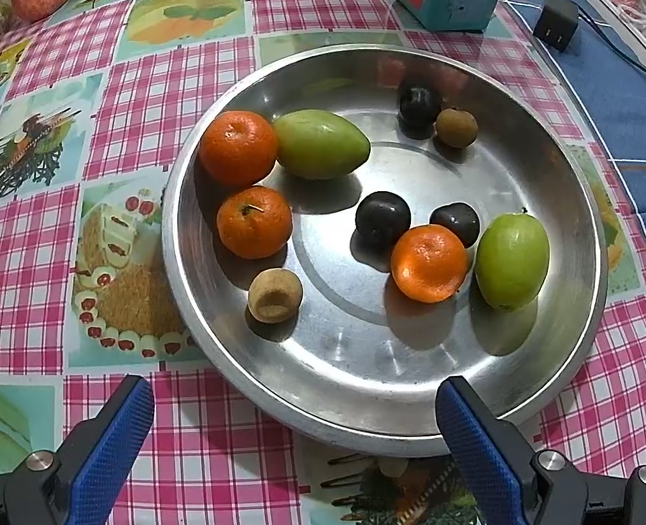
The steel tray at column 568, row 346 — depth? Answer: The camera is 0.155m from the steel tray at column 568, row 346.
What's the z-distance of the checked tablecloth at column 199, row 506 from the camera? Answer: I'd estimate 0.146m.
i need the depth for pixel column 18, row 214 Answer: Pixel column 18, row 214 sits about 0.207m away.
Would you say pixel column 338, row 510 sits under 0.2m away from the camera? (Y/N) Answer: Y
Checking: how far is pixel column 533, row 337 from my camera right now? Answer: 0.180m from the camera.
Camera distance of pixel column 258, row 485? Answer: Looks like 0.152m.
